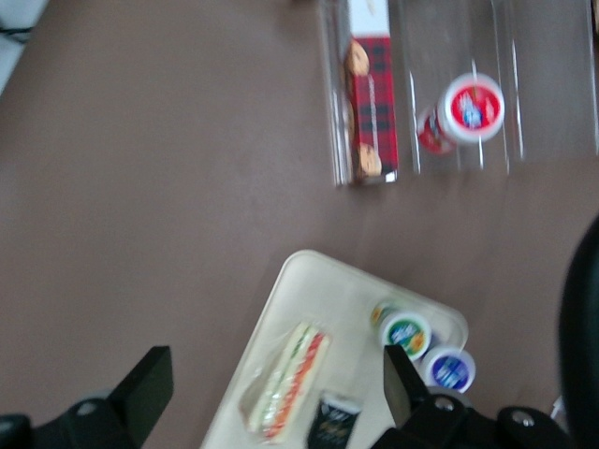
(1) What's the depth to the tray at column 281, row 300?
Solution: roughly 0.49 meters
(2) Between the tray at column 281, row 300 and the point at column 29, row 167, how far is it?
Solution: roughly 0.39 meters
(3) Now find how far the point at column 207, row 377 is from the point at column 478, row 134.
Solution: roughly 0.44 meters
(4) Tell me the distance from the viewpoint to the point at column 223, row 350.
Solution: roughly 0.49 meters
